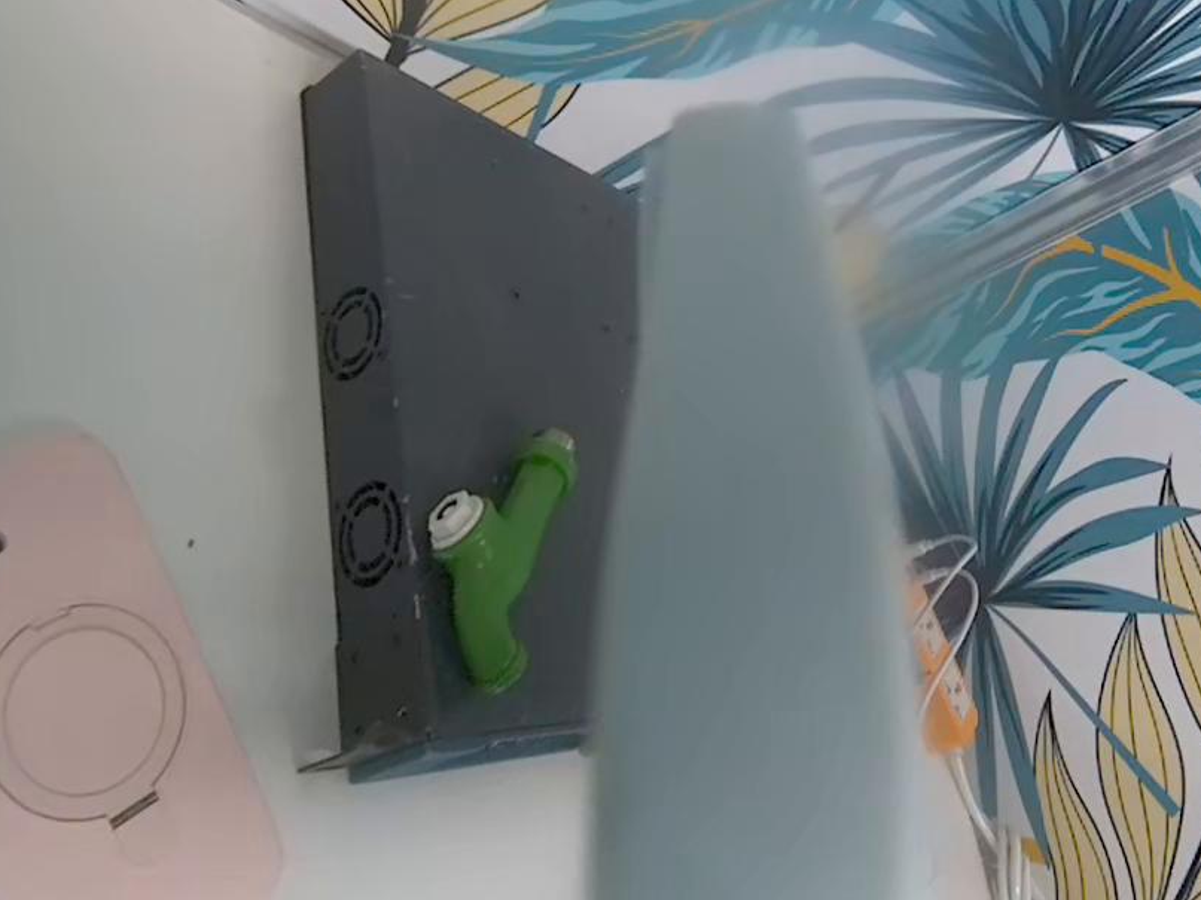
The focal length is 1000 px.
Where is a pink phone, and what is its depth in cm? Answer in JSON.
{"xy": [3, 582], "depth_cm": 28.4}
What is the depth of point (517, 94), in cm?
59.9
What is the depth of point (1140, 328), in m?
0.835
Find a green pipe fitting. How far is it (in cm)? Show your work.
Position in the image: (490, 537)
Edge pixels: (428, 536), (535, 564)
Size in pixels = √((535 - 428)² + (564 - 536)²) = 111 px
Real size ≈ 4.1 cm
Distance = focal length · real size / size in pixels = 1000 · 4.1 / 111 = 36.9 cm
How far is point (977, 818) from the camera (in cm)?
77.4
